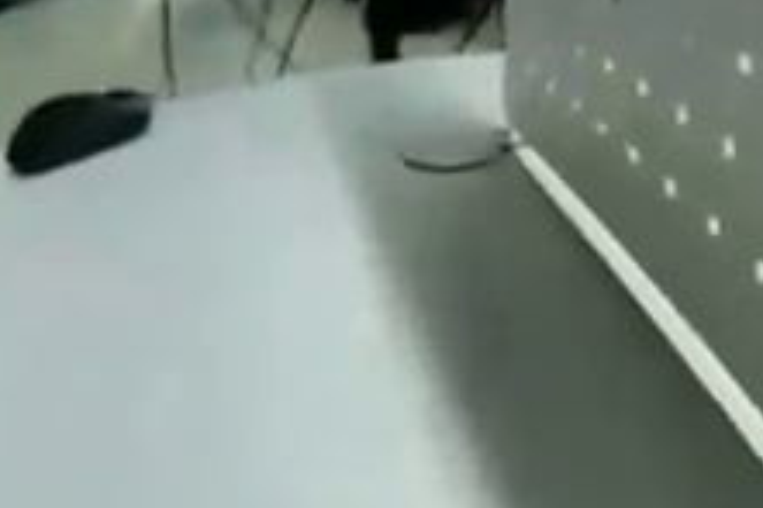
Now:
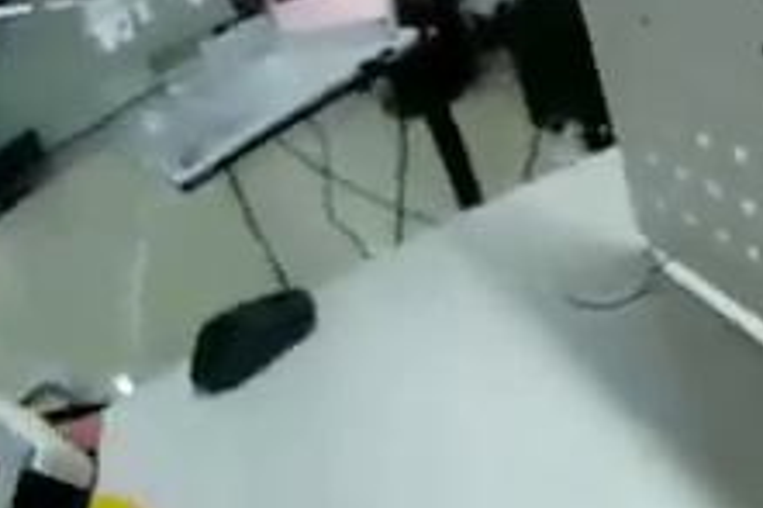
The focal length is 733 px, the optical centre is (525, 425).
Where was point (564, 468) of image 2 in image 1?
[299, 308]
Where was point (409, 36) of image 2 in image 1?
out of view
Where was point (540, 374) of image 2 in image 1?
[329, 215]
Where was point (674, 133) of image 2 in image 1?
out of view
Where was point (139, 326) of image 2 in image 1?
hidden
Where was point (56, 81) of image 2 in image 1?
out of view
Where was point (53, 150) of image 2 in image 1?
out of view
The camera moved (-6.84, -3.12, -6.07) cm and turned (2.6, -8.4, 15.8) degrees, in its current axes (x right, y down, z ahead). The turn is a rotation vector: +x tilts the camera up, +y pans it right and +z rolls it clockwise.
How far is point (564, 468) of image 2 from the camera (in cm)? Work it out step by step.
Same point in image 1: (299, 308)
Lens distortion: too large to triangulate
Depth by eye ~ 32.6 cm
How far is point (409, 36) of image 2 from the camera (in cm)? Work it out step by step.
Same point in image 1: out of view, so can't triangulate
Depth by eye ~ 61.0 cm
